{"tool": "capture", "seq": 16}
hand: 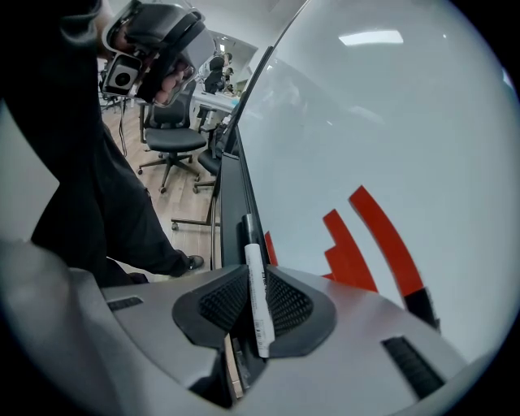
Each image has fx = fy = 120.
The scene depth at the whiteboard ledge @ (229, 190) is 182 millimeters.
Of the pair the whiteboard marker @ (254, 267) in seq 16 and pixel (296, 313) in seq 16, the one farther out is the whiteboard marker @ (254, 267) in seq 16.
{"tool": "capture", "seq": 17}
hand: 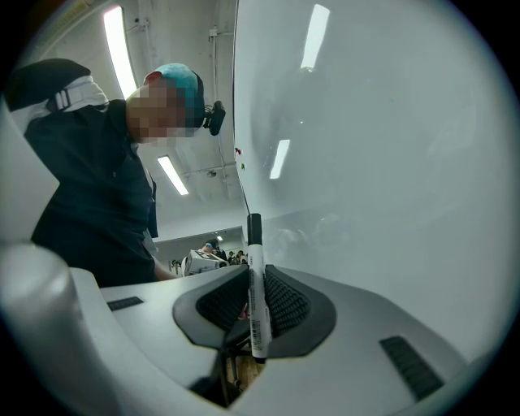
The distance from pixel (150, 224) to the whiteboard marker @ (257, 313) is 379 millimeters.
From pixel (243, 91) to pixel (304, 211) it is 425 millimeters.
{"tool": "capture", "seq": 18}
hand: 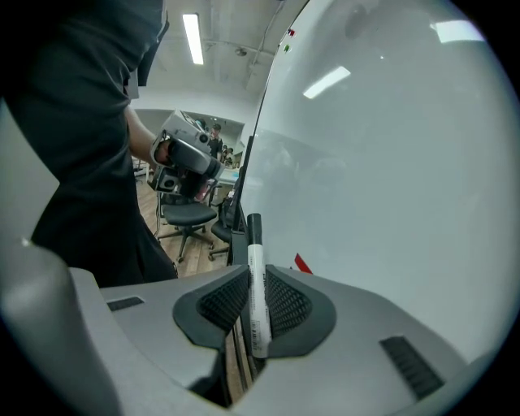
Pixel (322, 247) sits 104 millimeters from the camera.
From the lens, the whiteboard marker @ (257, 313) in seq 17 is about 94 millimeters away.
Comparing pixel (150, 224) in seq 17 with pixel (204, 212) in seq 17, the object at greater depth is pixel (204, 212) in seq 17.
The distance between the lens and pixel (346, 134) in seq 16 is 71 millimeters.
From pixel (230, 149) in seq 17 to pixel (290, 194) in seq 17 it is 2461 millimeters.
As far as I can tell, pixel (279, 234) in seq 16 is 117 millimeters from the camera.
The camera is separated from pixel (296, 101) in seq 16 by 129 millimeters.
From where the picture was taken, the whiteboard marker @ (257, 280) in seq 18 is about 107 millimeters away.
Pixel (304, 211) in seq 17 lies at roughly 176 millimeters from the camera.
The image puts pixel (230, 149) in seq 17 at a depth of 2306 millimeters.
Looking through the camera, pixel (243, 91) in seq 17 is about 317 millimeters away.
